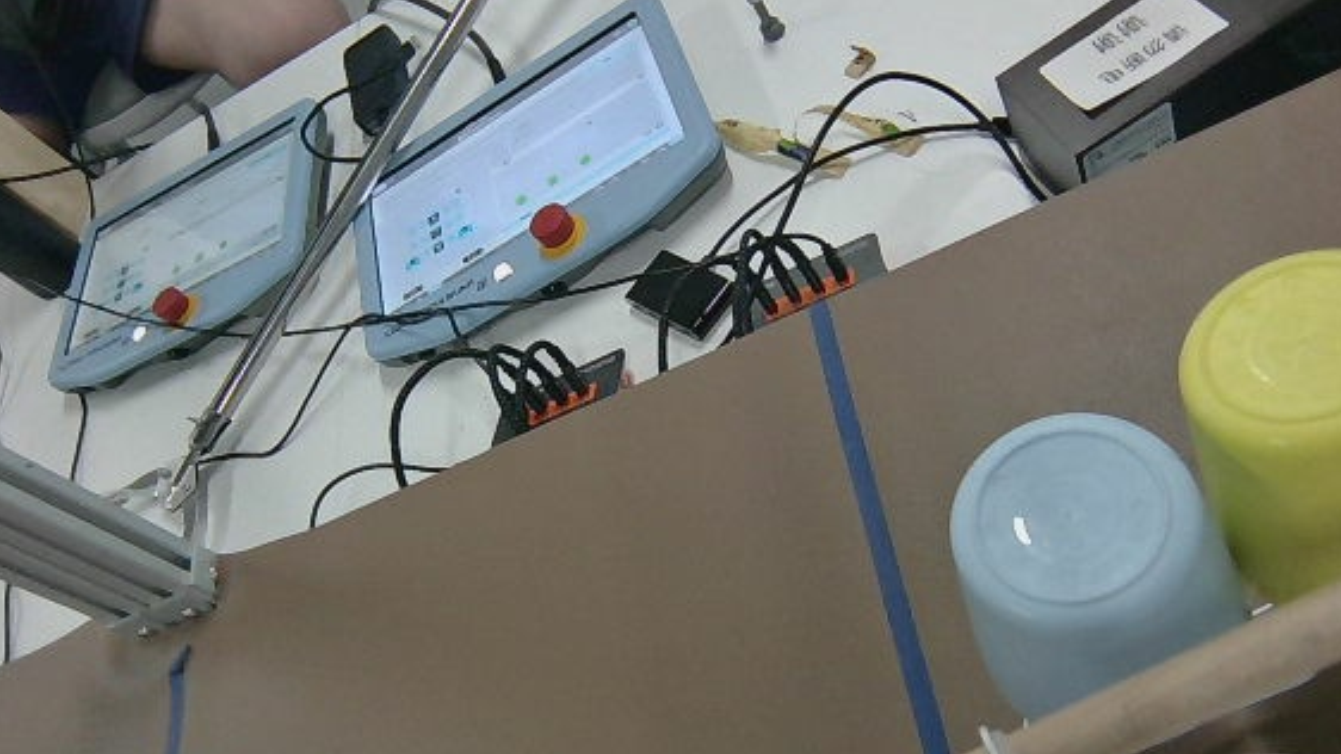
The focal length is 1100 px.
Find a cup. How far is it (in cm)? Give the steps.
Location: (1096, 571)
Edge pixels: (966, 600), (1199, 495)
Size in pixels = √((1199 − 966)² + (600 − 495)²) = 256 px
Real size ≈ 5.7 cm
Depth = focal length × real size ÷ size in pixels = 1100 × 5.7 ÷ 256 = 24.5 cm
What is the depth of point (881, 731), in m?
0.421
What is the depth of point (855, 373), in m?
0.504
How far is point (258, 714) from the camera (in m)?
0.573
